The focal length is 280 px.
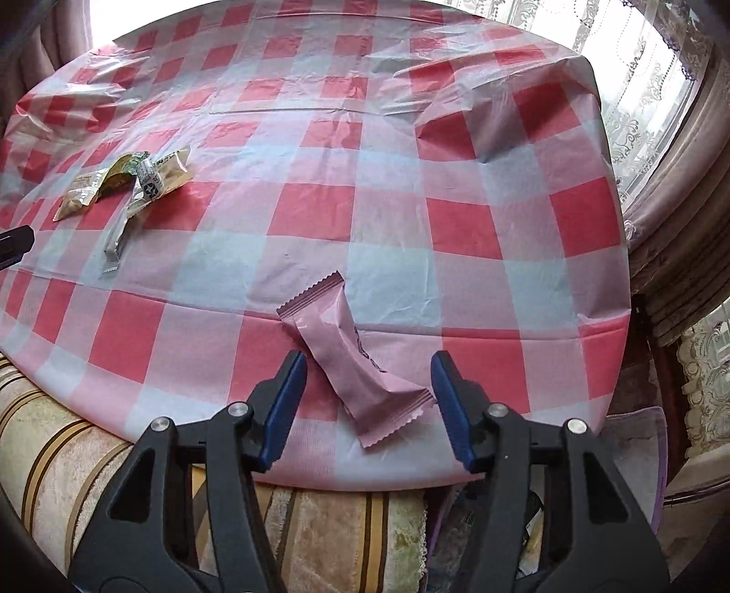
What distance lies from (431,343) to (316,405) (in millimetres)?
71

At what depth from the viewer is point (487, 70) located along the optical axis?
0.704 ft

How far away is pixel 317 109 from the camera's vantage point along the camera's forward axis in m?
0.27

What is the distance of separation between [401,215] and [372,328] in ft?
0.29

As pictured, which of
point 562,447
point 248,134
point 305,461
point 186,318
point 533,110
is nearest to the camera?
point 562,447

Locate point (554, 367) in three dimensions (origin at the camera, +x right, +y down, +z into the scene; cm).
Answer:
(12.3, 5.6, 15.2)

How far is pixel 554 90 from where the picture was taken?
0.17 m

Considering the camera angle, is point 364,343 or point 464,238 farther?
point 464,238

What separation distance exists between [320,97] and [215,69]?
22.0 cm

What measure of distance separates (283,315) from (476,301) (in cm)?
11.7

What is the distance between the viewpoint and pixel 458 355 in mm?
150

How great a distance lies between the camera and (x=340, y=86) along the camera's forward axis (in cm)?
29.3

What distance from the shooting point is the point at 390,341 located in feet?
0.49

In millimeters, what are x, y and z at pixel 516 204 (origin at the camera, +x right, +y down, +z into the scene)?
(125, -67, 209)

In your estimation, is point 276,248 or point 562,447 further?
point 276,248

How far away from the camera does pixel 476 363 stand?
0.15 m

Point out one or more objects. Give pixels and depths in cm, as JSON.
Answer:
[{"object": "pink snack packet", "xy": [354, 361], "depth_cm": 11.7}]

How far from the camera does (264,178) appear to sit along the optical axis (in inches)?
8.10
